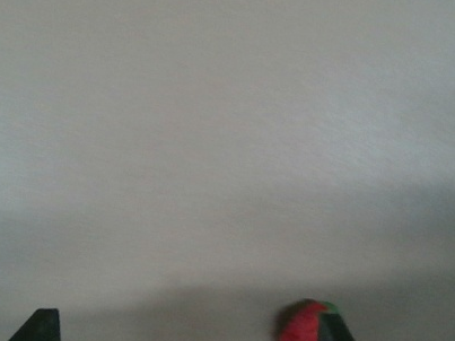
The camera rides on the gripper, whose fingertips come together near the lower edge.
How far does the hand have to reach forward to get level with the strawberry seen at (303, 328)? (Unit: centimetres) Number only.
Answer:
6.8
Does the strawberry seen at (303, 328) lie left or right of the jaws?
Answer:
right
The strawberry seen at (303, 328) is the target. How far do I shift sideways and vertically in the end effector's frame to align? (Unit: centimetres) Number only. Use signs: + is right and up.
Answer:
[5.6, -2.8]
